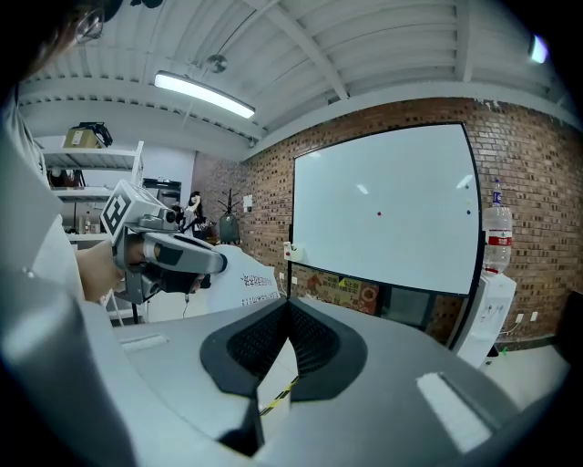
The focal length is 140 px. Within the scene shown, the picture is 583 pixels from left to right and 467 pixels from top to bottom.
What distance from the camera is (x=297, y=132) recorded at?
1604mm

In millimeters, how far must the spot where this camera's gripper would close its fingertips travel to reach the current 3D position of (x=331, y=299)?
1088

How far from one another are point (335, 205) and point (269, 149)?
168.0 centimetres

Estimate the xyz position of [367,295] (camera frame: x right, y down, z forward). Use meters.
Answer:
(0.529, 0.445, 0.844)

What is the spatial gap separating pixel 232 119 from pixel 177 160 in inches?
137.54

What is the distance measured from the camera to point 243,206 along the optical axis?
2323mm

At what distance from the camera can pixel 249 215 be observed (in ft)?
7.335

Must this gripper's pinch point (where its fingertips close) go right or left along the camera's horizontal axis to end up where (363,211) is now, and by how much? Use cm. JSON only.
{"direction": "right", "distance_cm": 41.1}

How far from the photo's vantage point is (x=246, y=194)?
2.272 m

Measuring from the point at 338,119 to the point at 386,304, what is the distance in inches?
74.79

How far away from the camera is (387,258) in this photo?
0.633 m

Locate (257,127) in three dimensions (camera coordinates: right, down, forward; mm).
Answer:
(-565, -1717, 1897)

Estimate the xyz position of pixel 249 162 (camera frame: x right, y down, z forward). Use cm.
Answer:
(-75.5, -122.7, 222.3)

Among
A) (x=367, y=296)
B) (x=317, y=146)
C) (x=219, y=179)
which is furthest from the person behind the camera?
(x=219, y=179)

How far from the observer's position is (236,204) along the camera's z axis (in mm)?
2467

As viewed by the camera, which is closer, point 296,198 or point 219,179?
point 296,198

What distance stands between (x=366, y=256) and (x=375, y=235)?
0.419 feet

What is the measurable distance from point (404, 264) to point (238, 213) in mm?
2482

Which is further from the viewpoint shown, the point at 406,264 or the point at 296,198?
the point at 296,198

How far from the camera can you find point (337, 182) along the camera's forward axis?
2.684 ft

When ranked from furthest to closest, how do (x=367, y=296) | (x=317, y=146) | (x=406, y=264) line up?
(x=317, y=146)
(x=367, y=296)
(x=406, y=264)

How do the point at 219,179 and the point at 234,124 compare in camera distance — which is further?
the point at 219,179

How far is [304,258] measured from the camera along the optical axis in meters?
1.010

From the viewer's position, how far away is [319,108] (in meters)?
1.387

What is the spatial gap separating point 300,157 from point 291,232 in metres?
0.602

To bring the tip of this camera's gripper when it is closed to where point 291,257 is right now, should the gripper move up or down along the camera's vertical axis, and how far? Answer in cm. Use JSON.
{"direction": "down", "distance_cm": 12.9}

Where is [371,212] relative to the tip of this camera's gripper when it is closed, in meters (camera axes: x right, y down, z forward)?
(0.441, -0.159, 0.583)
